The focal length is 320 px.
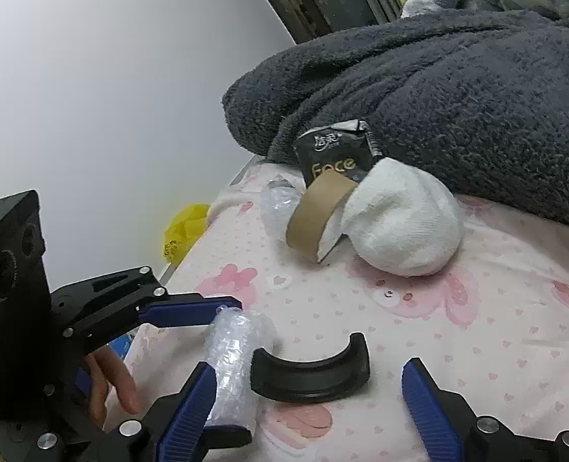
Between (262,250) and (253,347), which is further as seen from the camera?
(262,250)

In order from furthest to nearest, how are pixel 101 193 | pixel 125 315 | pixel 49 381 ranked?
pixel 101 193 > pixel 125 315 > pixel 49 381

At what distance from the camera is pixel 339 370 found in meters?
0.119

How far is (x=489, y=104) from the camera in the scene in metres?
0.133

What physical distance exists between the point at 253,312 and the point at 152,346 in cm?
12.7

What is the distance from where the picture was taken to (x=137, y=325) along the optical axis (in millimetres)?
164

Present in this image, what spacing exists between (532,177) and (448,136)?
5.5 centimetres

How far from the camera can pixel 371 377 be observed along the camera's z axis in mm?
122

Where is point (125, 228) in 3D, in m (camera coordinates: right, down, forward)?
(-0.626, -0.028, 1.131)

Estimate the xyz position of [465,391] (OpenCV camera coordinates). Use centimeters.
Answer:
(7.0, 6.0, 9.5)

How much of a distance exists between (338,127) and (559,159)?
146 millimetres

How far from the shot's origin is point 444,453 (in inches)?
2.40

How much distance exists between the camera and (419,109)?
0.576 feet

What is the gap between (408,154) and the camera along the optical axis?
18.8 cm

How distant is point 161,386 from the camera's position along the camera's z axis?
0.599 ft

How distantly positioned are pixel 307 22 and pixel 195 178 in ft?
5.278

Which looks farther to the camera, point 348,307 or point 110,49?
point 110,49

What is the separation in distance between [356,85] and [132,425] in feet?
0.852

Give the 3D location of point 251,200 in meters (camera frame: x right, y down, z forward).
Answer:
(-0.033, -0.030, 0.307)

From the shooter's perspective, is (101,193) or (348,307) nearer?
(348,307)

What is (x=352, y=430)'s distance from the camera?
10.7 cm

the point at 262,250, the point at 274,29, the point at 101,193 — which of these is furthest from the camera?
the point at 274,29

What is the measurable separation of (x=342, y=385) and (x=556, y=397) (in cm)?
8.7
